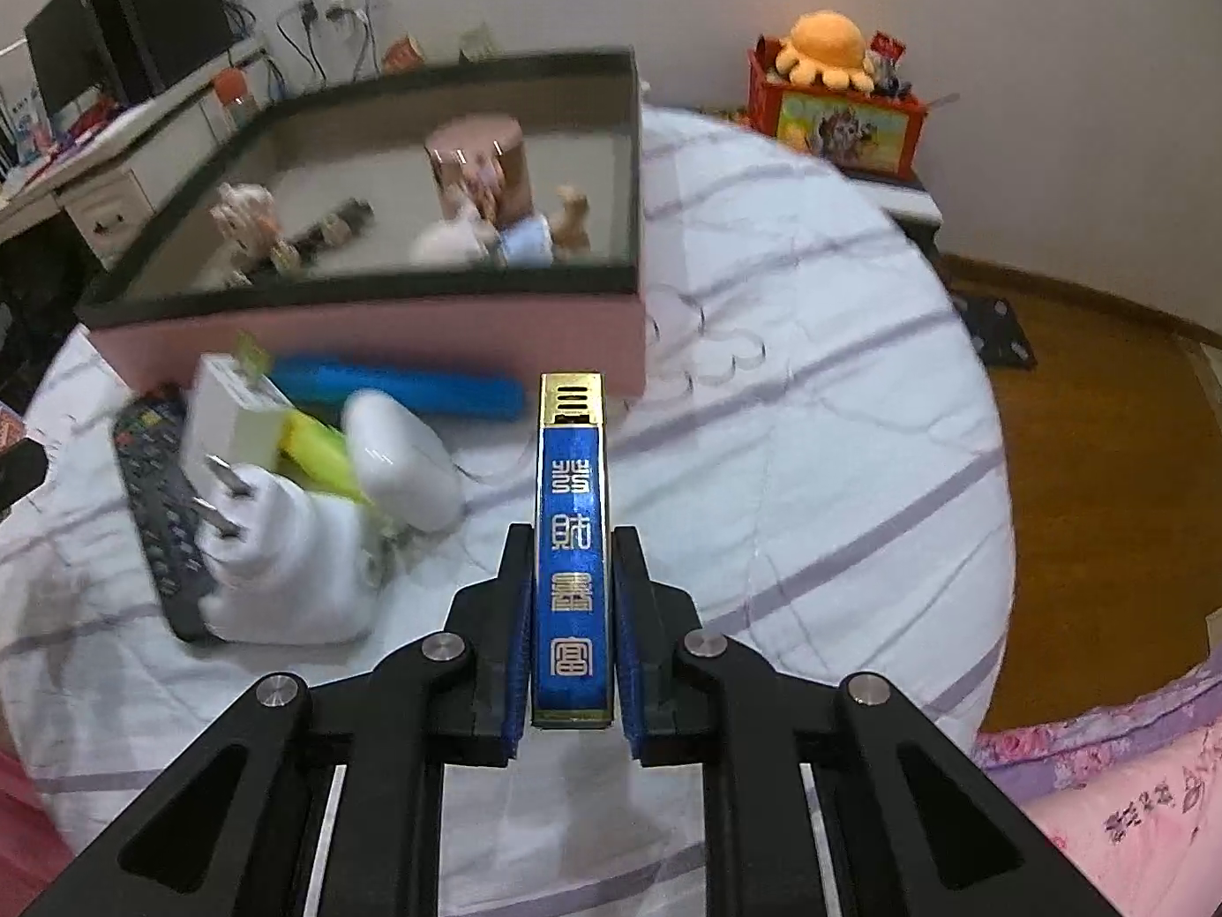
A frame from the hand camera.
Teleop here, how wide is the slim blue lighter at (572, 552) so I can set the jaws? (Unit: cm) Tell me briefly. Looks like 1.4 centimeters.
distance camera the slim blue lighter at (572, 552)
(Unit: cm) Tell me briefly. Estimated at 10.3 centimeters.
